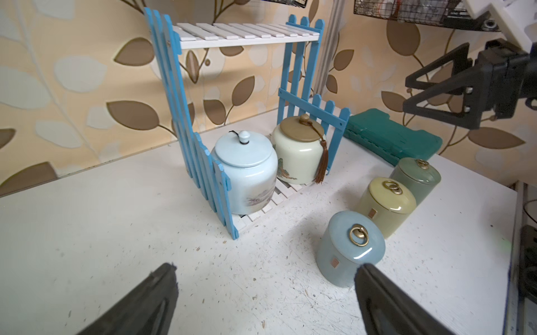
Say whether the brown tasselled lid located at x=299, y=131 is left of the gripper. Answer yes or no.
No.
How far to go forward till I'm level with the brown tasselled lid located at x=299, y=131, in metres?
Roughly 0.312 metres ahead of the tips.
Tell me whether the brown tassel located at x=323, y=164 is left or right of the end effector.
Right for the brown tassel located at x=323, y=164.
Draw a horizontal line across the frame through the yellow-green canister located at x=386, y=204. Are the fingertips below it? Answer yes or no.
Yes.
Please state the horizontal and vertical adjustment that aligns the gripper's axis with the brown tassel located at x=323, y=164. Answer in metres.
To center the brown tassel located at x=323, y=164 on the tool axis, the gripper moves 0.120 metres right and 0.091 metres down.
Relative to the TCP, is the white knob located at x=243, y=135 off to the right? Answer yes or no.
No.
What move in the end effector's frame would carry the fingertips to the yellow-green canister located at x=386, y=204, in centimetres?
The gripper should go 20.3 centimetres right, 11.0 centimetres down and 19.5 centimetres forward.
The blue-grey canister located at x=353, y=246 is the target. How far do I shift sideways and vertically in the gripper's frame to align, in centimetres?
In the gripper's own frame, pointing the fingers straight at the blue-grey canister located at x=353, y=246 calls for a shift of 11.5 centimetres right and 11.6 centimetres down.
